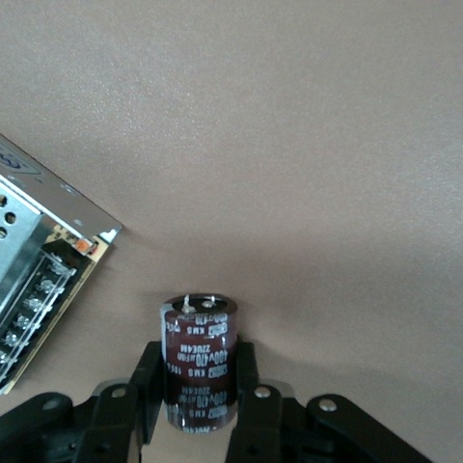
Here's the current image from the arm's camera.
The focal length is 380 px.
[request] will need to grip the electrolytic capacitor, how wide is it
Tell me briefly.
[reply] About 2.7 centimeters across.
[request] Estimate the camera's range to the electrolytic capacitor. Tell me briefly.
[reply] Depth: 13.6 centimeters.
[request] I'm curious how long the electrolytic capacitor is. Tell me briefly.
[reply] I make the electrolytic capacitor about 5.2 centimeters.
